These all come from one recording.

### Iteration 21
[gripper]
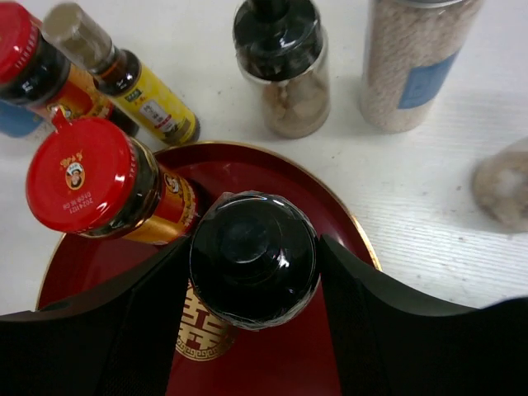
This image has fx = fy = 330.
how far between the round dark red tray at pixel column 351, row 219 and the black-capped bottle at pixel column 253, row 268 around 13.9 cm
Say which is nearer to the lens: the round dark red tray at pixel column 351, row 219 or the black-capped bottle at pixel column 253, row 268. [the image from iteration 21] the black-capped bottle
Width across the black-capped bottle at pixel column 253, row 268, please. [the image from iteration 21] around 5.3 cm

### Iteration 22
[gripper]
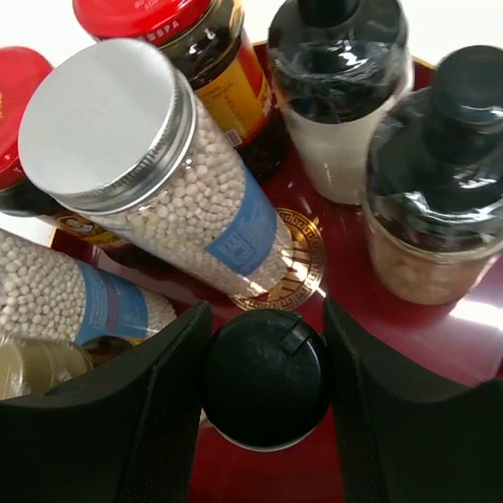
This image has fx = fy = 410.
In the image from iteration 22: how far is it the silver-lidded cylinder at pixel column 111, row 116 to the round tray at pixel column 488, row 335 around 20.4 cm
